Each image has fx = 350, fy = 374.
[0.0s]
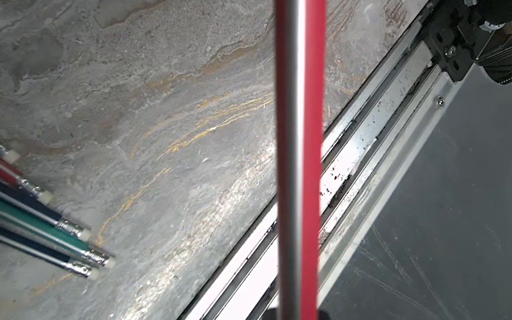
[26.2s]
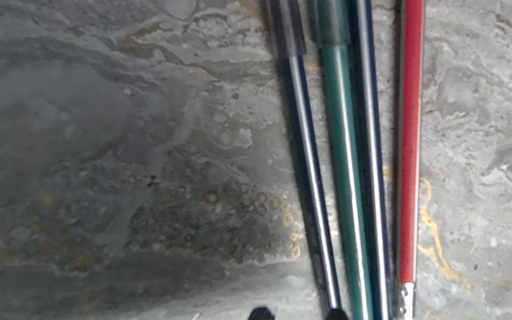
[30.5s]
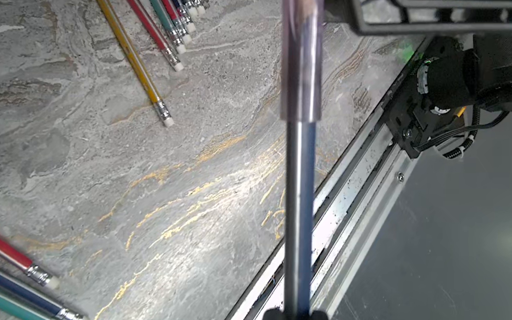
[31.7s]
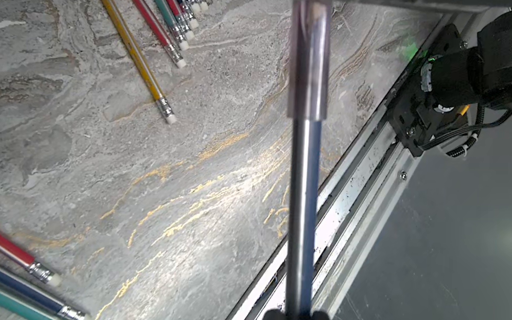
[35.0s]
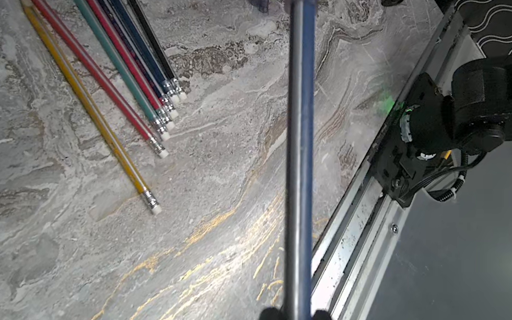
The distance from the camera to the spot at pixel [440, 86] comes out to 507 millimeters.
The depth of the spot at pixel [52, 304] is 250 millimeters.
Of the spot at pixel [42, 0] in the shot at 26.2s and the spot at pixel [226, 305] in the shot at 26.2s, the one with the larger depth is the spot at pixel [226, 305] in the shot at 26.2s.
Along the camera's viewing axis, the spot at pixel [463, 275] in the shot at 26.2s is 134 millimeters out.
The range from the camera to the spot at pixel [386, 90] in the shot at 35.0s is 445 millimeters.
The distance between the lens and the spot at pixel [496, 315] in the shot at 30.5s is 479 millimeters.
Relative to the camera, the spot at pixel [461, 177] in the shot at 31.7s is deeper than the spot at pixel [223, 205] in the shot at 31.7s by 160 millimeters.
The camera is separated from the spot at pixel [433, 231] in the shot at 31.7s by 416 millimeters.
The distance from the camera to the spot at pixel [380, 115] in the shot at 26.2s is 115 millimeters.
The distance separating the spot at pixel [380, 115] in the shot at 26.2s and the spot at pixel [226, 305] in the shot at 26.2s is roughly 81 millimeters.
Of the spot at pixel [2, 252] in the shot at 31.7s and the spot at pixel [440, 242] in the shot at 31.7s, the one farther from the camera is the spot at pixel [440, 242] in the shot at 31.7s.
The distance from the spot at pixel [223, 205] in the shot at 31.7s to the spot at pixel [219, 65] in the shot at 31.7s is 108 millimeters.
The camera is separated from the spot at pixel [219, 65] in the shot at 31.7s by 294 millimeters.
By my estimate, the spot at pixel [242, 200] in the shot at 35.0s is 323 millimeters from the camera.
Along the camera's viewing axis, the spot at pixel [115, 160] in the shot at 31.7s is 257 millimeters out.
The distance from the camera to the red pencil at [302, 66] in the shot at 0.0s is 53 millimeters.
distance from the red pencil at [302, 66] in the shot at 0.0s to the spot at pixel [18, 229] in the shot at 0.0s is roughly 225 millimeters
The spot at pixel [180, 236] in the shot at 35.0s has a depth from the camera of 293 millimeters.
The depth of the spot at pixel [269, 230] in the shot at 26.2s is 121 millimeters.
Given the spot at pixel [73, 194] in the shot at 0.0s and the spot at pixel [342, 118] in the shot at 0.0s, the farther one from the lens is the spot at pixel [342, 118] in the shot at 0.0s.
